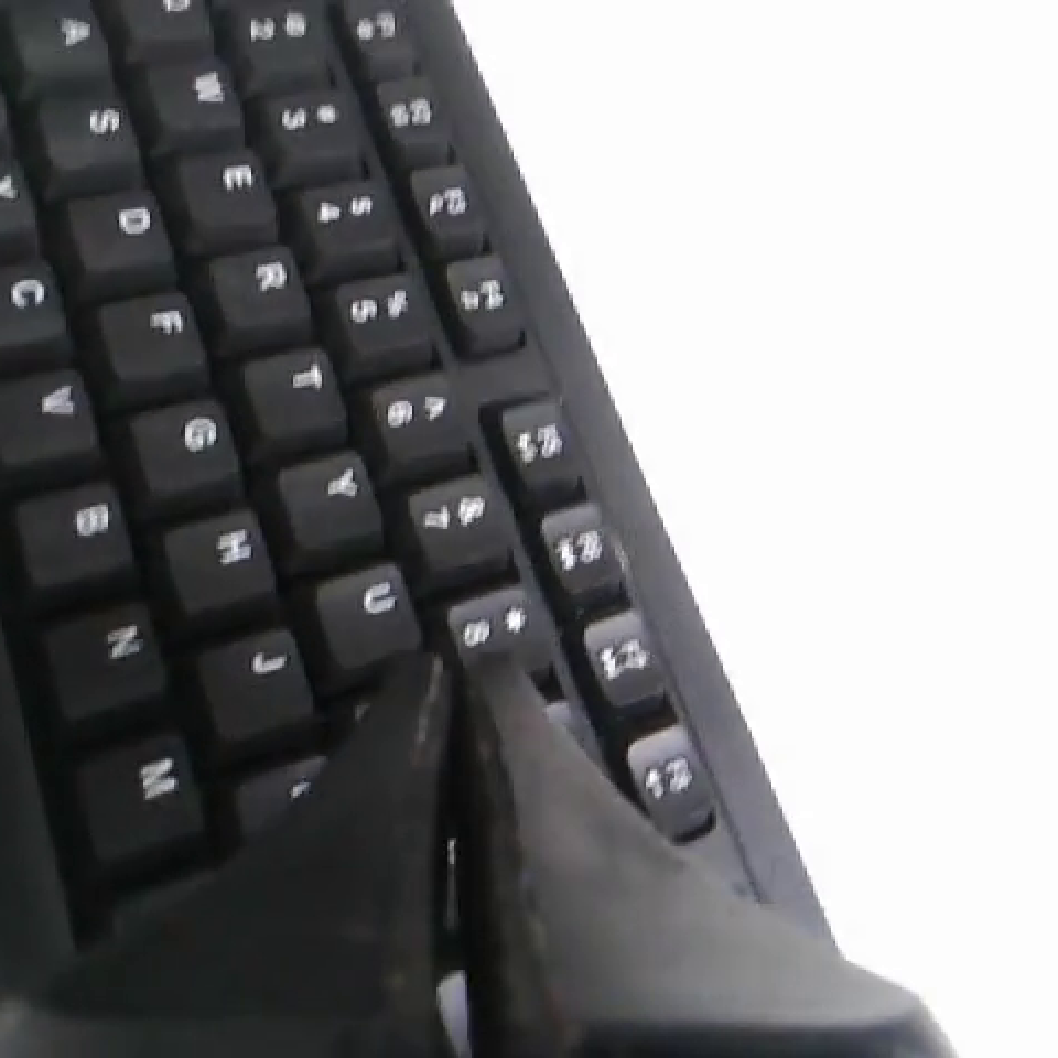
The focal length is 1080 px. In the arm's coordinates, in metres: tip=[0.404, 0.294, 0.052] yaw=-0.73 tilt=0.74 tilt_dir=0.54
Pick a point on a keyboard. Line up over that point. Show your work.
Keyboard: at (170, 386)
Where the gripper would land: (368, 811)
Offset right in the image ≈ -0.034 m
Offset up in the image ≈ 0.063 m
Image right, in the arm's axes = (cos(yaw), sin(yaw)) = (cos(-0.73), sin(-0.73)) = (0.745, -0.667)
Image up, in the arm's axes = (-sin(yaw), cos(yaw)) = (0.667, 0.745)
Move = offset right × image right + offset up × image up = -0.034 × (0.745, -0.667) + 0.063 × (0.667, 0.745) = (0.017, 0.070) m
Target = tip + move = (0.404, 0.294) + (0.017, 0.070) = (0.421, 0.364) m
Distance to move = √(0.017² + 0.070²) = 0.072 m
Lined up before moving (within 0.02 m)? 0.072 ≥ 0.02, so no
